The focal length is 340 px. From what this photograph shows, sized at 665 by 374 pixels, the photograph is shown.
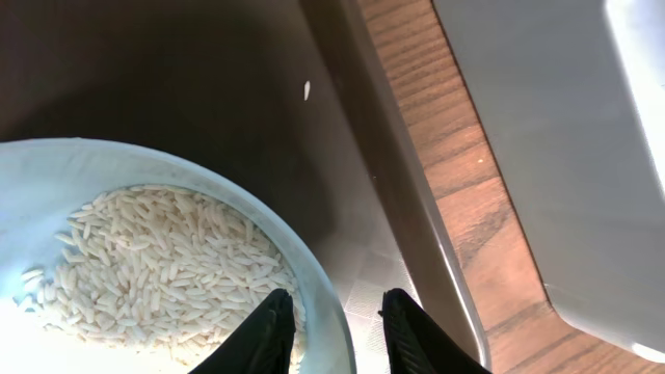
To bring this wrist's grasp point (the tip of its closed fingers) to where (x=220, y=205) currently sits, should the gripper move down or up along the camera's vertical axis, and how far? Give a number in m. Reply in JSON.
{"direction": "up", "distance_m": 0.028}

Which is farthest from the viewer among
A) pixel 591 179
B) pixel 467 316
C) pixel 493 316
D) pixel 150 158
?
pixel 493 316

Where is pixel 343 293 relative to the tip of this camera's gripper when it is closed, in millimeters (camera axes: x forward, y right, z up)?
(33, 4, -7)

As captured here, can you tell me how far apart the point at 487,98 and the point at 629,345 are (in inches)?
4.10

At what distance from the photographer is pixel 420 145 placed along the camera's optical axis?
13.3 centimetres

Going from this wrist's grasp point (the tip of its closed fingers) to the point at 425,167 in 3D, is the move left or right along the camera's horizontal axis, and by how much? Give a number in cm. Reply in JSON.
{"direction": "right", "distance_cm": 3.7}

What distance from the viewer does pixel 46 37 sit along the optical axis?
106 mm

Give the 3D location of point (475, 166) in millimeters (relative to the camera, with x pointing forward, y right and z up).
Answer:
(138, 58, 9)

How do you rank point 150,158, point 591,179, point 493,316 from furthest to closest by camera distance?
point 493,316, point 591,179, point 150,158

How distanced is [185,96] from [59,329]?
0.085 metres

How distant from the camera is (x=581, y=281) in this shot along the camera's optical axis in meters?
0.125

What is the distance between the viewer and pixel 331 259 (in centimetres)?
12.7

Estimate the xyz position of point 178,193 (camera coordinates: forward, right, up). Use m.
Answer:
(0.105, -0.049, -0.002)

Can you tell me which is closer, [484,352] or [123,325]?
[123,325]

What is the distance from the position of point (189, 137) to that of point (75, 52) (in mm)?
44

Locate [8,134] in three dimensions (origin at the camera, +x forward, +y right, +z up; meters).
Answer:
(0.106, -0.103, 0.017)

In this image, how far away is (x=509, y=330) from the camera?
0.147 m

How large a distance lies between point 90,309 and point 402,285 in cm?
10.8

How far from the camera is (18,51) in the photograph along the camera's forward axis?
0.345 ft

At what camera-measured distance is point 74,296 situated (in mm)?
105

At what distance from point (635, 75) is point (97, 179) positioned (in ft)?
0.467

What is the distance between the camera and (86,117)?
0.110 meters

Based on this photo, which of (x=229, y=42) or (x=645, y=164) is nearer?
(x=645, y=164)

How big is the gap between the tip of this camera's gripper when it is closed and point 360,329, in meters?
0.043

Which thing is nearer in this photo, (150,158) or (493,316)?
(150,158)

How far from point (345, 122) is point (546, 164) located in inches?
2.83

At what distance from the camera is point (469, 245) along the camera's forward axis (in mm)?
140
